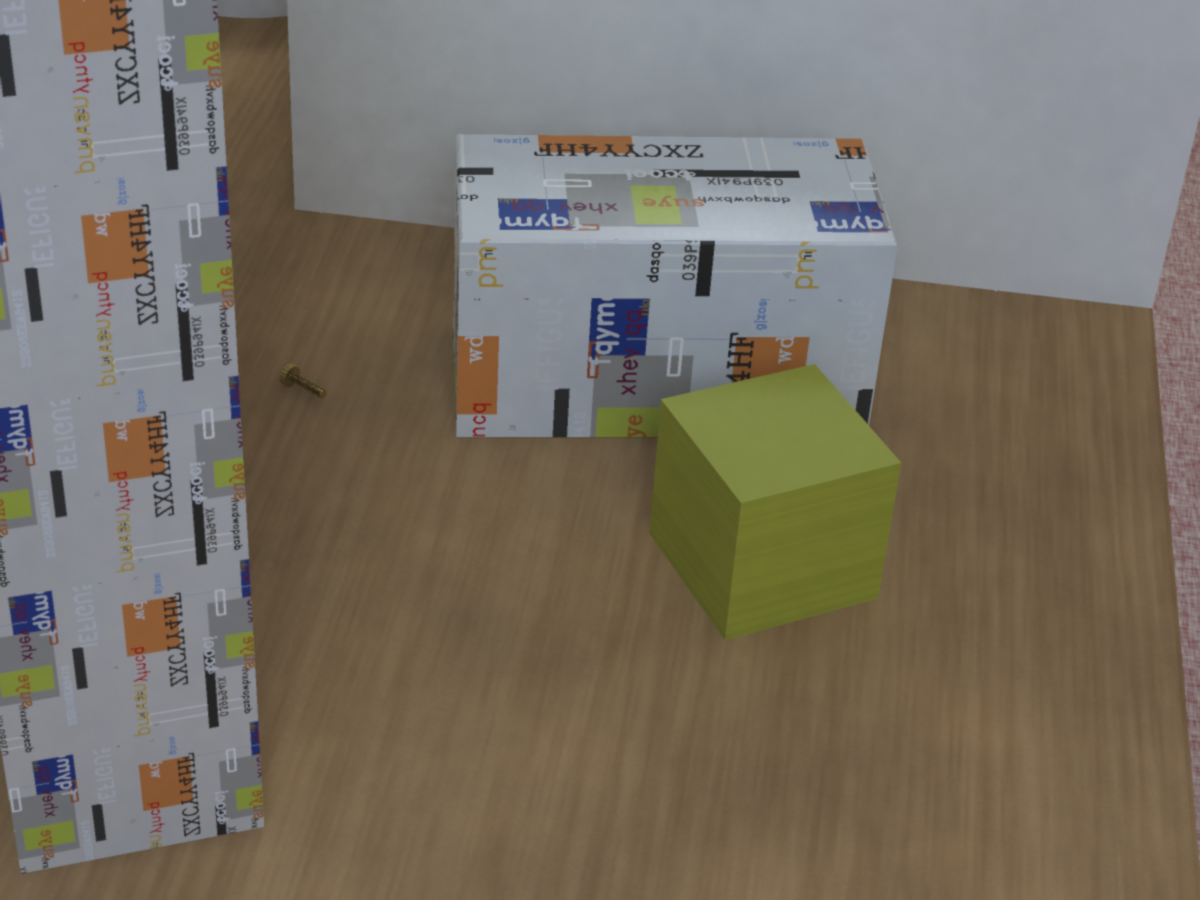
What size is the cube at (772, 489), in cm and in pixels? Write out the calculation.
Real size ≈ 6.9 cm
Opposite edges: (747, 379), (802, 618)
Apparent size = sqrt((802 - 747)^2 + (618 - 379)^2) = 245 px
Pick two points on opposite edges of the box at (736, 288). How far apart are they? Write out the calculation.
Real size ≈ 12.9 cm
Opposite edges: (453, 285), (889, 290)
Apparent size = sqrt((889 - 453)^2 + (290 - 285)^2) = 436 px
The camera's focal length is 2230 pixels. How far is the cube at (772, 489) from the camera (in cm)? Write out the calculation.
Depth = focal length * real size / apparent size = 2230 * 6.9 / 245 = 62.8 cm
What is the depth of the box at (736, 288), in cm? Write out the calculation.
Depth = focal length * real size / apparent size = 2230 * 12.9 / 436 = 66.0 cm
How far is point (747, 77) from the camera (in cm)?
73.2
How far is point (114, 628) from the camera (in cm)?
50.2
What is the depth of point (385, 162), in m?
0.770
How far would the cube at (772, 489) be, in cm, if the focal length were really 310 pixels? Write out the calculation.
Depth = focal length * real size / apparent size = 310 * 6.9 / 245 = 8.7 cm
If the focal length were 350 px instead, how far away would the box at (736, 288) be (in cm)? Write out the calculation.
Depth = focal length * real size / apparent size = 350 * 12.9 / 436 = 10.4 cm
